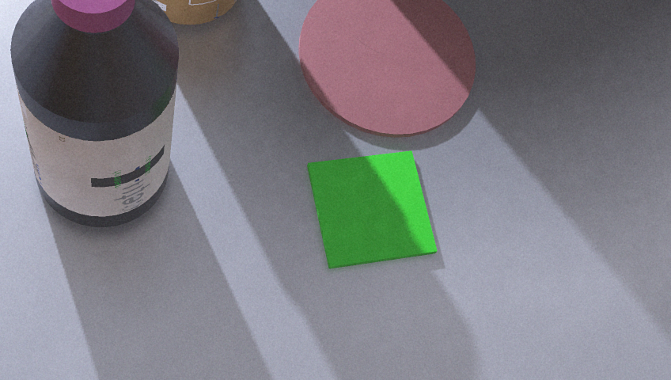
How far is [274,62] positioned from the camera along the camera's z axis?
555 millimetres

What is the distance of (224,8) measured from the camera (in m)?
0.548

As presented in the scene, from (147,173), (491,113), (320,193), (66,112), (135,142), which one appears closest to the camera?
(66,112)

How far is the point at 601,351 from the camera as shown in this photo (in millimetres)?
525

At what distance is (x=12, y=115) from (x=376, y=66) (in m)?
0.192

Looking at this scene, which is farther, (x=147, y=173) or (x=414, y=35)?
(x=414, y=35)

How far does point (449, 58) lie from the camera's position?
57.1cm

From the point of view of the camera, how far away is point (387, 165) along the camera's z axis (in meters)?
0.539

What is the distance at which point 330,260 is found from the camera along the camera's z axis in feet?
1.683

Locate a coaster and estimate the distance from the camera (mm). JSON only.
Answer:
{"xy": [388, 63], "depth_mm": 563}

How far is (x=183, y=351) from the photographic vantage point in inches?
19.12

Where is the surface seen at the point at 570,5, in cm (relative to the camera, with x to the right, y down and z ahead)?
(13.9, -10.9, 60.6)

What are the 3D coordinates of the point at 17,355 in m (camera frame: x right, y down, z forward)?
(-0.146, 0.076, 0.471)

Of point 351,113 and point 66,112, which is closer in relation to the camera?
point 66,112

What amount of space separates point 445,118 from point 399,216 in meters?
0.065

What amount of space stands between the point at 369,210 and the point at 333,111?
0.058 m

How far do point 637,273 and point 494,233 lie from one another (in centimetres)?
8.0

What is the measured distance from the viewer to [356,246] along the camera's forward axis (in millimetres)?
518
